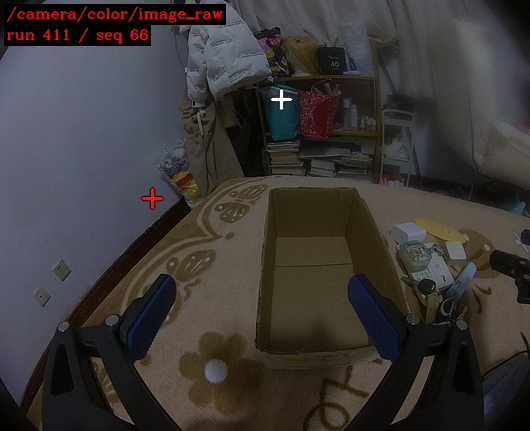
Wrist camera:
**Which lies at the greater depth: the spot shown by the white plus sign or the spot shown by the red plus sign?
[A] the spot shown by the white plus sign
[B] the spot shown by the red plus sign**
B

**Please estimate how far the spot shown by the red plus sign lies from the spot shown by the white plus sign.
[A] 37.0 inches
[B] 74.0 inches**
A

